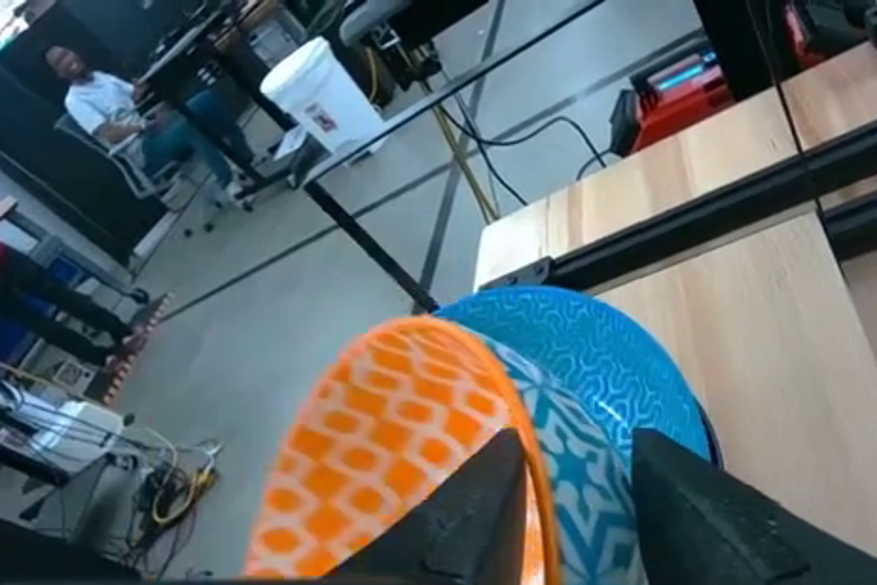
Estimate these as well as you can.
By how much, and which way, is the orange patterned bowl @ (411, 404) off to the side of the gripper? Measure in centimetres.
4.0 to the left
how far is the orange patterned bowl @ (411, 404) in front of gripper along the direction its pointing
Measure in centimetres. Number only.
5.0
